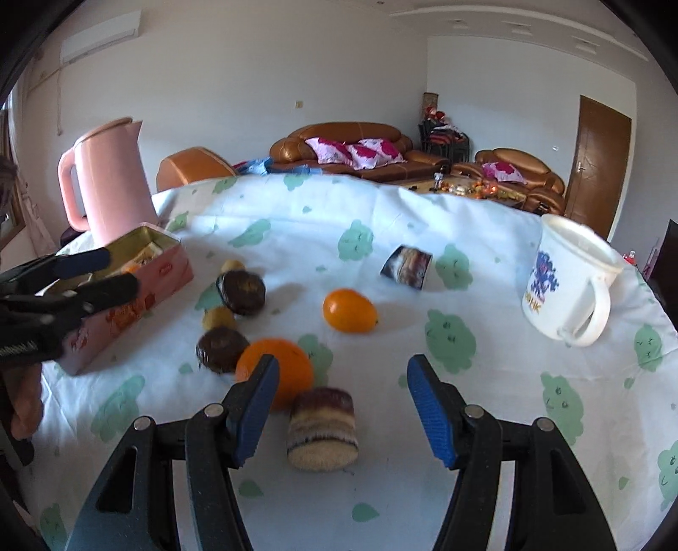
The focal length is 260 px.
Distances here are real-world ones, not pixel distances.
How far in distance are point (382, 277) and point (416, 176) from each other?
2.79 metres

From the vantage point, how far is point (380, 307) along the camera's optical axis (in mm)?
225

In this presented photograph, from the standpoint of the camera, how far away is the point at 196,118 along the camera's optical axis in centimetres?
172.0

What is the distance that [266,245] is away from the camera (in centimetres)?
31.8

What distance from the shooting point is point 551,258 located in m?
0.17

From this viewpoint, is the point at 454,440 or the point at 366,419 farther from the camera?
the point at 366,419

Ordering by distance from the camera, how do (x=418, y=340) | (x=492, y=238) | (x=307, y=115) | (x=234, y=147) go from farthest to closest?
(x=307, y=115)
(x=234, y=147)
(x=492, y=238)
(x=418, y=340)

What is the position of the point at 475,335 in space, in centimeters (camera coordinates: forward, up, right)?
(19.6, -3.7, 11.2)

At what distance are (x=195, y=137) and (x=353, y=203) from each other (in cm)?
242.1

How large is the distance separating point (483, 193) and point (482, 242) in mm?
1697

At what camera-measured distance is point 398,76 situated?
110.95 inches

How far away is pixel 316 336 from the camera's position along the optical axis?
0.20m

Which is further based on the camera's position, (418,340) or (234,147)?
(234,147)

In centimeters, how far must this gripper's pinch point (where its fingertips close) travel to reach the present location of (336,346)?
6.3

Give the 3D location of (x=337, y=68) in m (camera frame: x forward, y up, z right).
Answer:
(2.281, 2.699, -0.058)

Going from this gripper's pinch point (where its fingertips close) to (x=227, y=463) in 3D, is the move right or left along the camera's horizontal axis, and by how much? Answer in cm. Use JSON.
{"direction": "left", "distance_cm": 3.4}

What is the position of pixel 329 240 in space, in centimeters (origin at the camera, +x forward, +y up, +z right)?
(31.9, 6.4, -1.6)

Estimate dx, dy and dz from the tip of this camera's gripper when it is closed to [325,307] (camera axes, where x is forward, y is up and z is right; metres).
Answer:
(0.069, 0.025, -0.014)

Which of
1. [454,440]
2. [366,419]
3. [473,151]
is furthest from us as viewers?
[473,151]

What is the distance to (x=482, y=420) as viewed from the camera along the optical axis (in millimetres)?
66

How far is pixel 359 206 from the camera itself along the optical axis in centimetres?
32.3

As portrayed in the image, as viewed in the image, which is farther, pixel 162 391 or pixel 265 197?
pixel 265 197

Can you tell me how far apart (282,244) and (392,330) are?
18.3 centimetres

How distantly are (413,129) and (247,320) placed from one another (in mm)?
4374

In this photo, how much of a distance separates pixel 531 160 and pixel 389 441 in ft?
12.71

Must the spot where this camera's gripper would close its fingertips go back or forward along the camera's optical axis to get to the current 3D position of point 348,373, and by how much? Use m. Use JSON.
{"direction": "forward", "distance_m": 0.043}

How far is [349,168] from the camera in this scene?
216.2 cm
